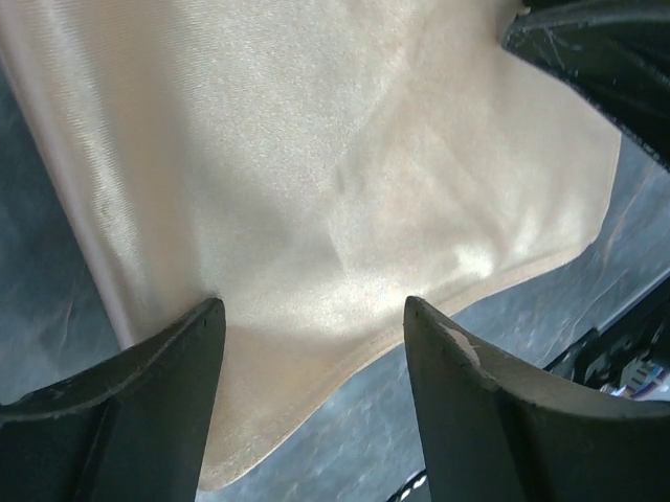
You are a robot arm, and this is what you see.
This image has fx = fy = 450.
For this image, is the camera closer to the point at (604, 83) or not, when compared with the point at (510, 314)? Yes.
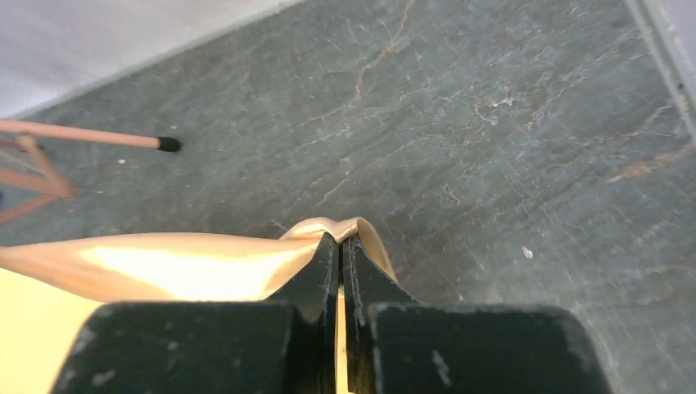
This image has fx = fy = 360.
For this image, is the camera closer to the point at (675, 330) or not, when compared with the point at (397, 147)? Yes.
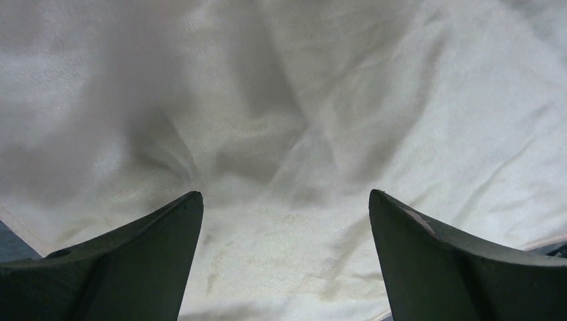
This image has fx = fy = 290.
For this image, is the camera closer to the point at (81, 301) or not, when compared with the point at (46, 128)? Yes.
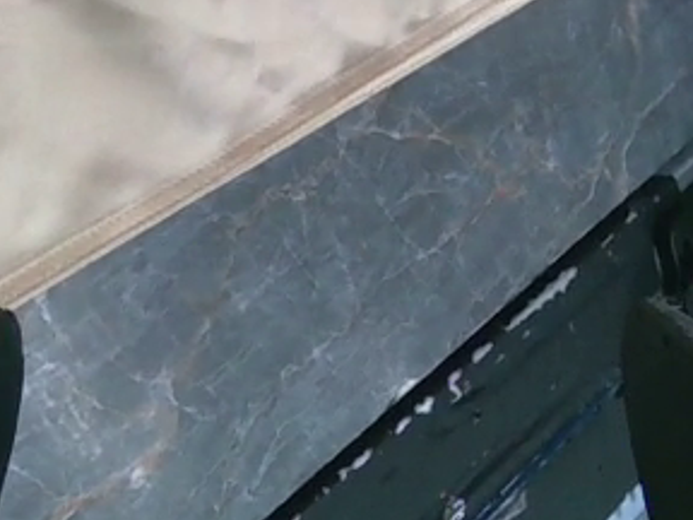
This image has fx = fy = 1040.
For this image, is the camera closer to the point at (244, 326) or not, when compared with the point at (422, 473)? Yes.
